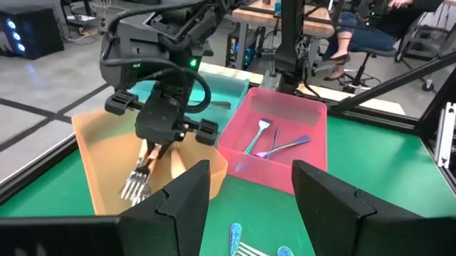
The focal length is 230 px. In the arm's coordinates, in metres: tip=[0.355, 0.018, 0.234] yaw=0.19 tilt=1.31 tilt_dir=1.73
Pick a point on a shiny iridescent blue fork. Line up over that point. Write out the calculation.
Shiny iridescent blue fork: pixel (304, 139)
Going straight down, the gripper lands: below the image
Offset right in the image: about 0.187 m
Offset up in the image: about 0.345 m
Image right, in the arm's axes = (cos(yaw), sin(yaw)) = (cos(0.19), sin(0.19)) = (0.982, 0.189)
Image up, in the arm's axes = (-sin(yaw), cos(yaw)) = (-0.189, 0.982)
Move = offset right * image right + offset up * image up = 0.187 * (0.982, 0.189) + 0.345 * (-0.189, 0.982) = (0.118, 0.374) m
New position = tip + move = (0.355, 0.018) + (0.118, 0.374) = (0.473, 0.392) m
Distance to move = sqrt(0.118^2 + 0.374^2) = 0.392 m
Lined up before the move (within 0.02 m)? 0.392 >= 0.02, so no
